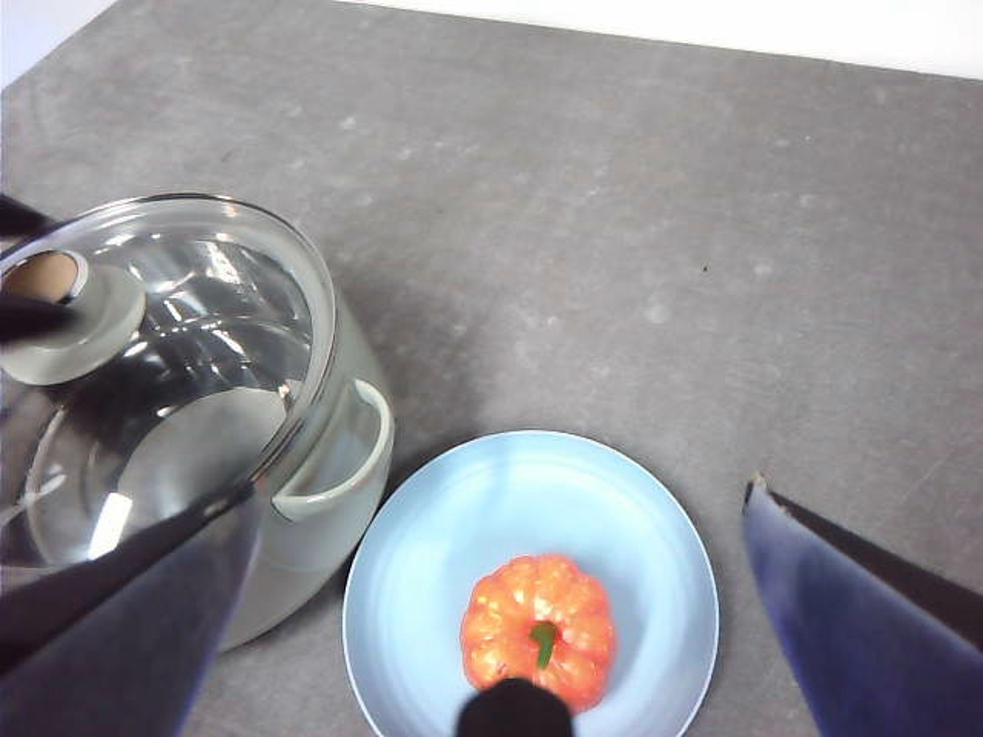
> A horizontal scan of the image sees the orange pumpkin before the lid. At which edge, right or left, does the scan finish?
Left.
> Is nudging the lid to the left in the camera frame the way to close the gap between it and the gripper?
No.
